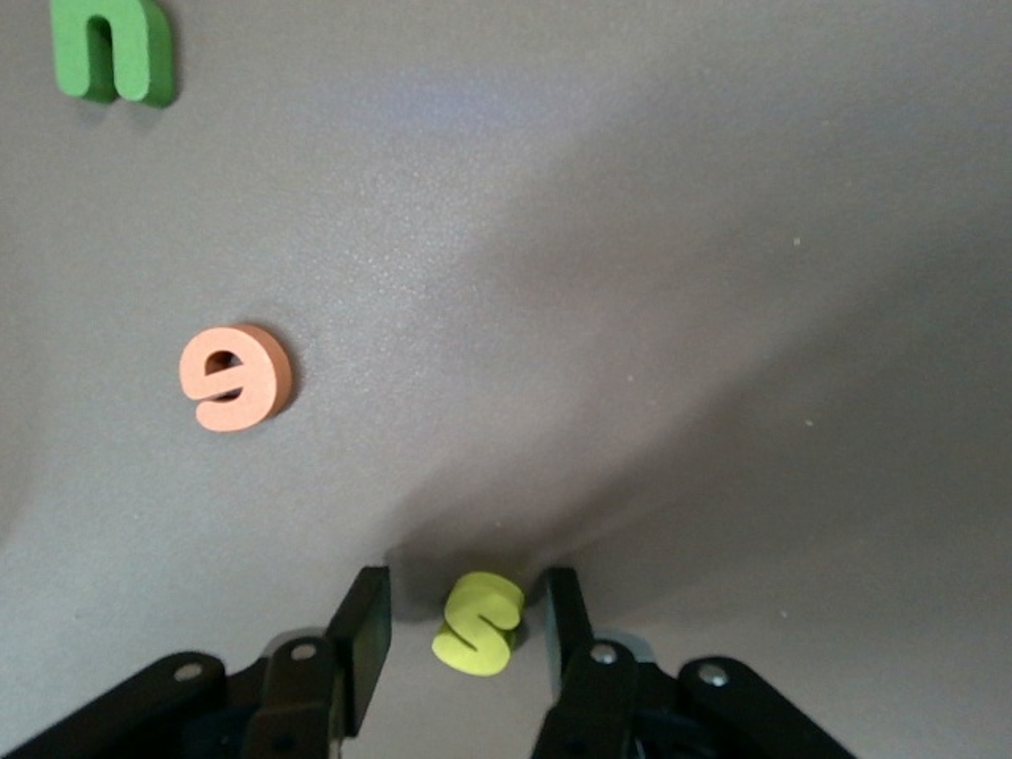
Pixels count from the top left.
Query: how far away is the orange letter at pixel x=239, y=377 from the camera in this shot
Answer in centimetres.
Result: 14.9 centimetres
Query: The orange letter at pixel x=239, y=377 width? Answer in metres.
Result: 0.027 metres
